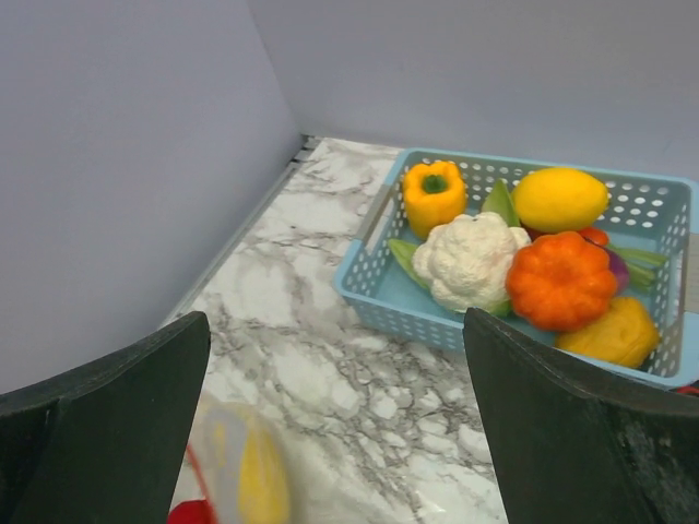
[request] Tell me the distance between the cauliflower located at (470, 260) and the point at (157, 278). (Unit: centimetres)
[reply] about 40.6 cm
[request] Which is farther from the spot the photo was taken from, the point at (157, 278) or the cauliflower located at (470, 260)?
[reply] the point at (157, 278)
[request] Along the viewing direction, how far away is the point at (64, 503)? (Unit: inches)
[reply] about 2.9 in
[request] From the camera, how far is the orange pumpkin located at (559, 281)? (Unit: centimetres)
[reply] about 33.4 cm
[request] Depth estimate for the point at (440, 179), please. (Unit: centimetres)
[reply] about 46.9 cm
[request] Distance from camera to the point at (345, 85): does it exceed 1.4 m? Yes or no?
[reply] no
